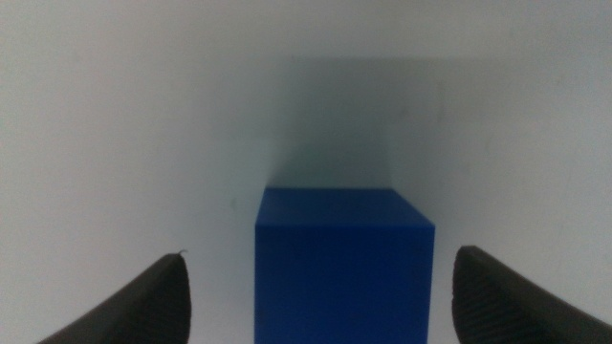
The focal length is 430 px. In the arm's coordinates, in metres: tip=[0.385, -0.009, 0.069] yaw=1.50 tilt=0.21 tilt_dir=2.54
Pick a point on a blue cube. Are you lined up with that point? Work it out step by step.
Blue cube: at (341, 272)
Spot straight below the gripper: (318, 279)
Error right in the image: about 0.007 m
Error up in the image: about 0.001 m
Image right, in the arm's axes = (cos(yaw), sin(yaw)) = (cos(1.50), sin(1.50)) = (0.071, 0.997)
Image up, in the arm's axes = (-sin(yaw), cos(yaw)) = (-0.997, 0.071)
Move = error right * image right + error up * image up = 0.007 * (0.071, 0.997) + 0.001 * (-0.997, 0.071) = (-0.001, 0.007) m
Goal = tip + move = (0.385, -0.009) + (-0.001, 0.007) = (0.384, -0.002) m
Length of the move = sqrt((-0.001)^2 + 0.007^2) = 0.007 m
Lined up (within 0.02 m)? 0.007 < 0.02, so yes
